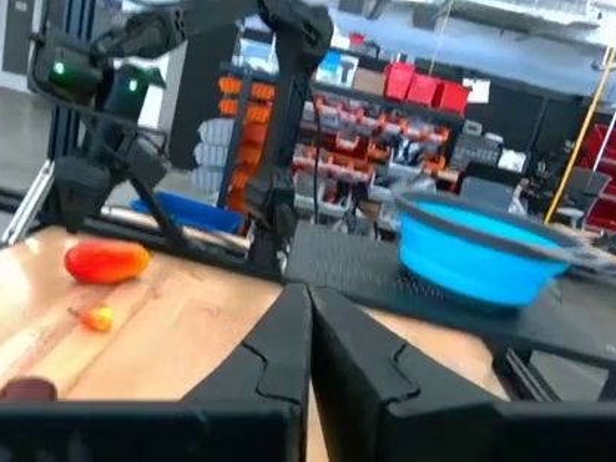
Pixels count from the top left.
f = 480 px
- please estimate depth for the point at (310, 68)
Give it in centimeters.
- 70.9 centimeters
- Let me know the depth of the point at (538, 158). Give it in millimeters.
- 4906 millimeters
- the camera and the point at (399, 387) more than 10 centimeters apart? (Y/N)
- N
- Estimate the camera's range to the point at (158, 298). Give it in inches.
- 26.2 inches
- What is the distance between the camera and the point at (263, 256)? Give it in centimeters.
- 79.7 centimeters
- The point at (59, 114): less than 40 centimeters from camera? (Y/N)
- N
